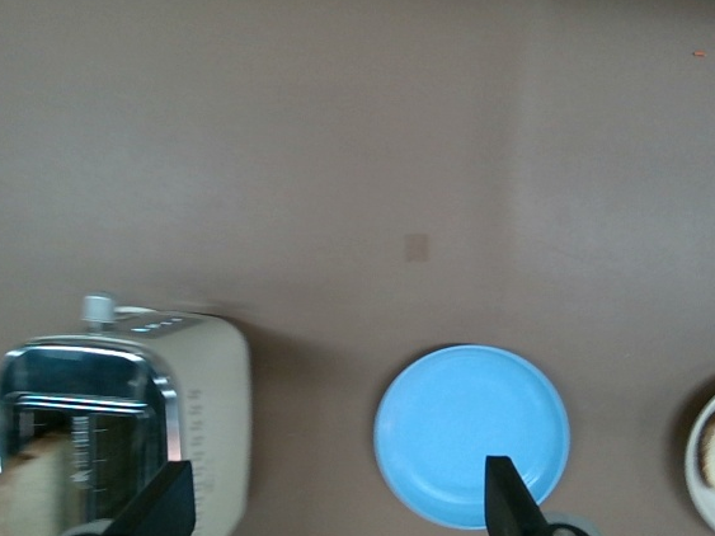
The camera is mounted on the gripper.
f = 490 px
Roughly how far is the spot at [201, 217] from the spot at [448, 144] in the actual scene? Report lengths in metres. 0.280 meters
Compare the depth of the spot at [40, 448] and the spot at [556, 29]; which is closer to the camera? the spot at [40, 448]
Depth to the spot at [201, 217], please. Report lengths in metres. 0.550 meters
Give the 3D distance separating the spot at [236, 371] and the spot at [34, 360]. Report lengths in metres. 0.176 meters
From the camera, how far is the spot at [531, 469]? Report lengths in metres. 0.507 meters
Which is nearest the camera out of the spot at [448, 144] and the spot at [34, 360]? the spot at [34, 360]
Determine the distance from the spot at [40, 448] to the spot at [556, 29]. Report lengths in metres. 0.601 meters
